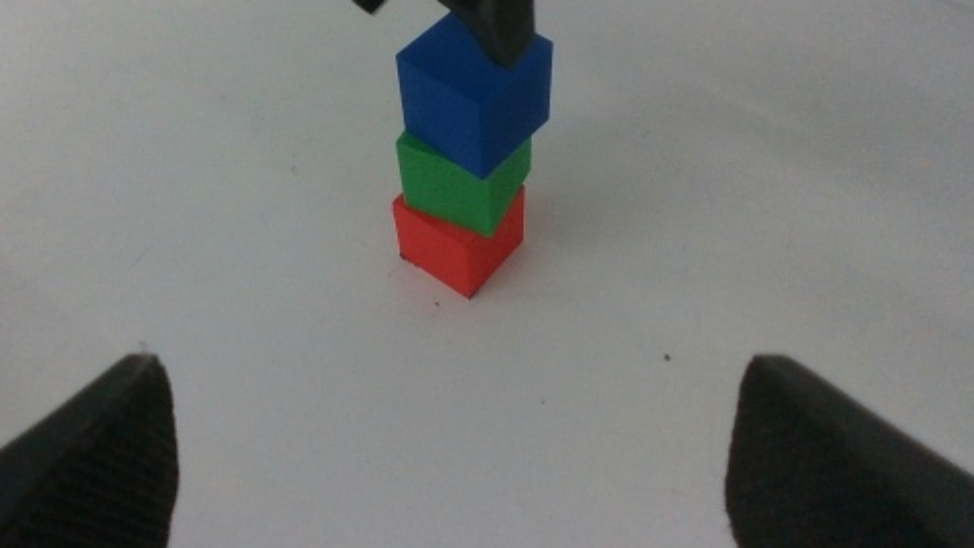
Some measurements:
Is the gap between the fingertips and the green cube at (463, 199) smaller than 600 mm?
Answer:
Yep.
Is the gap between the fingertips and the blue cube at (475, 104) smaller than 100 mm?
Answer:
Nope.
